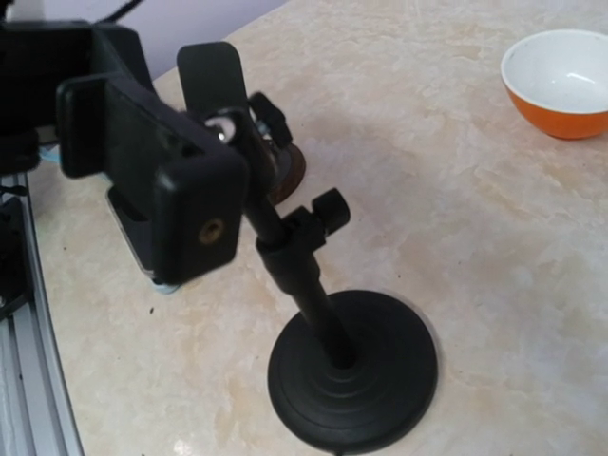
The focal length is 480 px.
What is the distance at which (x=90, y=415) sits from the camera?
13.80 inches

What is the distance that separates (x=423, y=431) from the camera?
0.274 m

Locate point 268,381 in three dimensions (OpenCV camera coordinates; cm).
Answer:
(-2.1, 10.3, 31.6)

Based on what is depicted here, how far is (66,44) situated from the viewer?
19.6 centimetres

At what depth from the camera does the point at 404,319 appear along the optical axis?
0.313 meters

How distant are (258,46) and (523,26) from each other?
0.343m

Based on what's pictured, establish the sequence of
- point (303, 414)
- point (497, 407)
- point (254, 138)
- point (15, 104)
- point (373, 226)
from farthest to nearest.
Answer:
1. point (373, 226)
2. point (303, 414)
3. point (497, 407)
4. point (15, 104)
5. point (254, 138)

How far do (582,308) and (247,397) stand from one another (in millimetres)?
233

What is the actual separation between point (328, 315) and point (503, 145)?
24.6cm

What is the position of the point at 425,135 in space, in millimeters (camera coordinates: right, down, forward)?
(115, -85, 431)

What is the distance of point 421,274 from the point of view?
0.344 meters

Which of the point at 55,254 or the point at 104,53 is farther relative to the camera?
the point at 55,254

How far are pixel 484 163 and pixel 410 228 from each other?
3.48 inches

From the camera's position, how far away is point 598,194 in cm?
33.5

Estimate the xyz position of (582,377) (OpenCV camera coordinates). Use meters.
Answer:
(0.172, 0.090, 0.262)

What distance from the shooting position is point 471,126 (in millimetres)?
421

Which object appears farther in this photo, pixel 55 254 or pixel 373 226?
pixel 55 254

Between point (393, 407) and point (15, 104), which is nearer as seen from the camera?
point (15, 104)

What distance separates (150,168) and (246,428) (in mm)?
230

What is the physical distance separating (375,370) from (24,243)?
0.433 m

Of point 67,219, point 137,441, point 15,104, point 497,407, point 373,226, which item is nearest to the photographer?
point 15,104

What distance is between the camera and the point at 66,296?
0.445 m

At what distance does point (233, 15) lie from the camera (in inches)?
28.57
